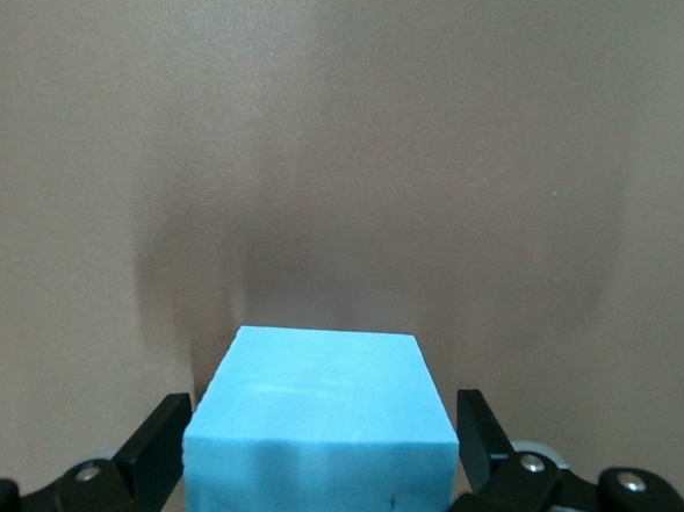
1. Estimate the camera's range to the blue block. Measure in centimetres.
10.5 cm
